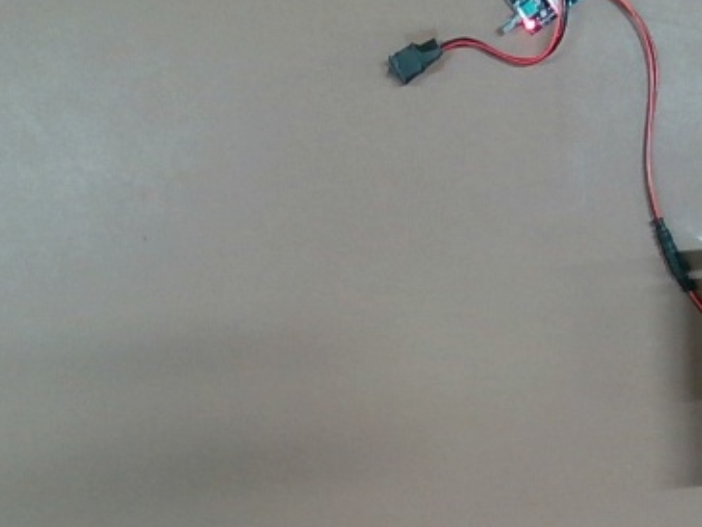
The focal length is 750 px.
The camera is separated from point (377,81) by 556mm.
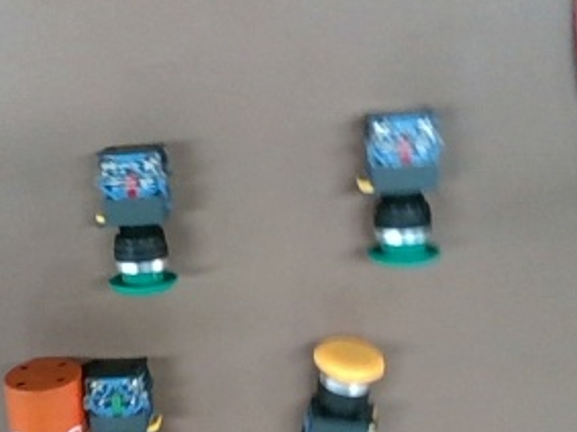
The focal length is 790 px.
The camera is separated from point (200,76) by 415mm.
